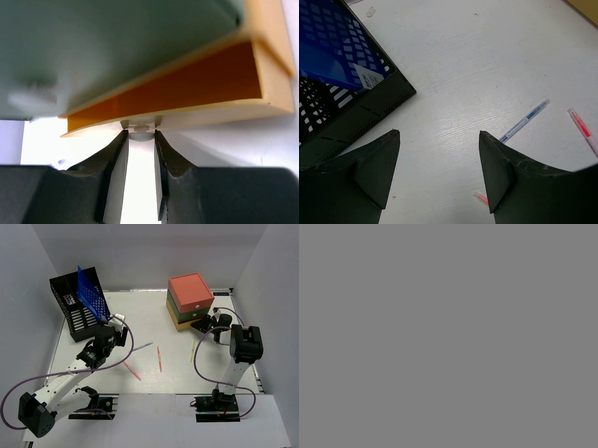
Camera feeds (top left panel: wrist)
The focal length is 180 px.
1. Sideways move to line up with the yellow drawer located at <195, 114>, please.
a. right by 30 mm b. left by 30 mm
a.
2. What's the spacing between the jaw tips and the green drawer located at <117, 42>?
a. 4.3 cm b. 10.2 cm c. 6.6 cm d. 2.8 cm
b.
